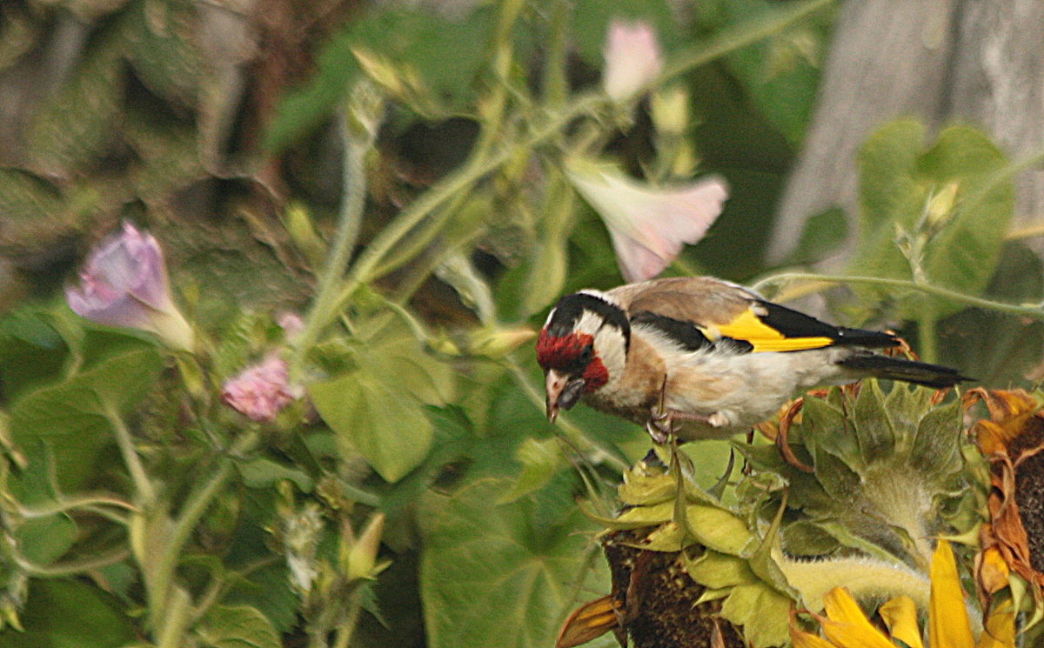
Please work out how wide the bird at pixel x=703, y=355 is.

About 1.8in.

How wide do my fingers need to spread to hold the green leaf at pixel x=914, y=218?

About 1.9in.

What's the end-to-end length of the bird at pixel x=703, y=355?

About 4.7in.

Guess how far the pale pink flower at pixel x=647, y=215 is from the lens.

About 21.0in.

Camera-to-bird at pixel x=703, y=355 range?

About 21.0in.

